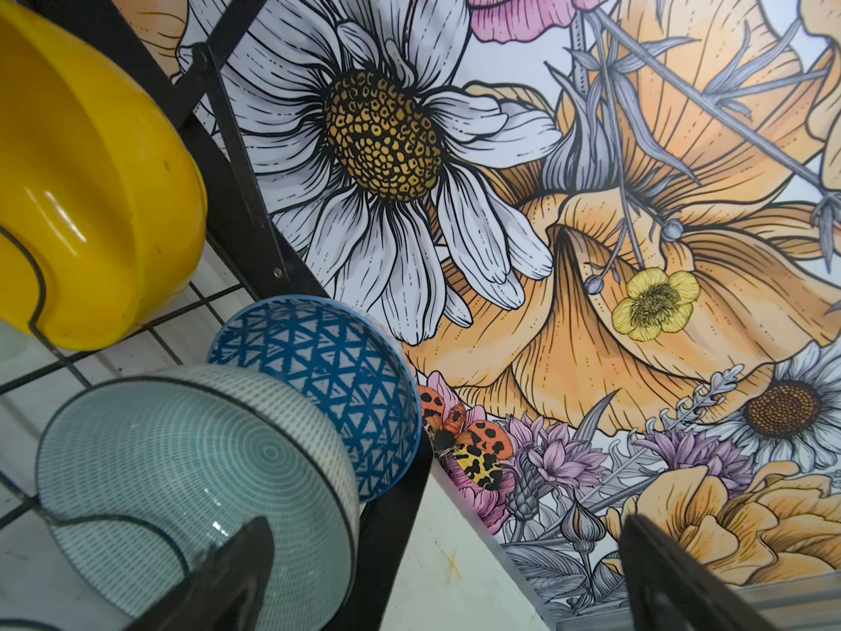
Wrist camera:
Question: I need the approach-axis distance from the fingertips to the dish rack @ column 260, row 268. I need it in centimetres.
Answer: 16.3 centimetres

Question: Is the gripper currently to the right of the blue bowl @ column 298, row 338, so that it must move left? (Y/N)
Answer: Y

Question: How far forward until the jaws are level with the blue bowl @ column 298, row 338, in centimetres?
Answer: 13.2 centimetres

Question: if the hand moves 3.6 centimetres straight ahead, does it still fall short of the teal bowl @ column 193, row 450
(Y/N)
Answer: Y

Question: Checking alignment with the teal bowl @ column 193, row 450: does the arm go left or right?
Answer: left

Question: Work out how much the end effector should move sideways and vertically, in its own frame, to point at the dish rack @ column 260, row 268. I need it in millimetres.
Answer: left by 120 millimetres; up by 20 millimetres

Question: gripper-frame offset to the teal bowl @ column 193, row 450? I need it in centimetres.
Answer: left by 11.8 centimetres; down by 3.2 centimetres; forward by 6.5 centimetres

